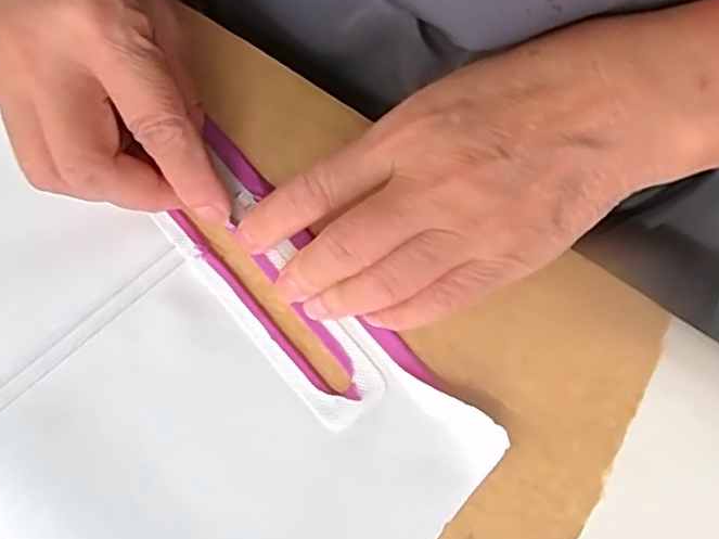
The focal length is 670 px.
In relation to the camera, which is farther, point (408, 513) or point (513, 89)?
point (408, 513)

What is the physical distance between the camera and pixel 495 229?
0.746 feet

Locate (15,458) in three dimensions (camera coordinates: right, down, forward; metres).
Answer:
(-0.131, 0.071, 0.251)

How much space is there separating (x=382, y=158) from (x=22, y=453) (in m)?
0.175

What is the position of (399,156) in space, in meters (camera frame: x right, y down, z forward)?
(0.013, -0.039, 0.229)

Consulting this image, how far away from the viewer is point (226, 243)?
27.8 centimetres

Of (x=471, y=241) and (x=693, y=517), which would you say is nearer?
(x=471, y=241)

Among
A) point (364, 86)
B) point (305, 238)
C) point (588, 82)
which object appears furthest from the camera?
point (364, 86)

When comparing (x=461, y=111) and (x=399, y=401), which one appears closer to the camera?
(x=461, y=111)

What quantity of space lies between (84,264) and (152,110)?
7.7cm

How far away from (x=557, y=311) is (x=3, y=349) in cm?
22.1

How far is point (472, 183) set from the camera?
0.221m

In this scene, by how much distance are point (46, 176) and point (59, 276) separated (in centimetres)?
4.7

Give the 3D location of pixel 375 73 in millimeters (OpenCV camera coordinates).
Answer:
(7, -87, 293)

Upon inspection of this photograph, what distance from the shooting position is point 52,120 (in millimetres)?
221

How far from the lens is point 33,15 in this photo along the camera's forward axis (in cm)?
21.3

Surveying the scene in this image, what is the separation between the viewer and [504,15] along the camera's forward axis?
215 millimetres

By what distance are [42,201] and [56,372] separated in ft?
0.232

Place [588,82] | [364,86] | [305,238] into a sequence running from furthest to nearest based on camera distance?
[364,86]
[305,238]
[588,82]

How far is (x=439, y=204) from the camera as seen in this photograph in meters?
0.224

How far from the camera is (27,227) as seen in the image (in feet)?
0.881

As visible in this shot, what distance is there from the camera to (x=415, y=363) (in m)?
0.272

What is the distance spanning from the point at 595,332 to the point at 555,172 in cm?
8.4
